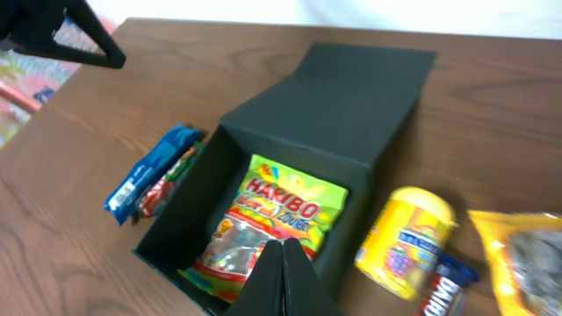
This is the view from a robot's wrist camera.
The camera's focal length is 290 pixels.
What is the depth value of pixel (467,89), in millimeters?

358

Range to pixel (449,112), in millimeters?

351

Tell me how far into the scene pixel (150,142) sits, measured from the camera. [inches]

20

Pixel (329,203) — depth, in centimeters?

32

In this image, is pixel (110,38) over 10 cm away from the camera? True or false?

True.

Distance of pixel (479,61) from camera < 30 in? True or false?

True.

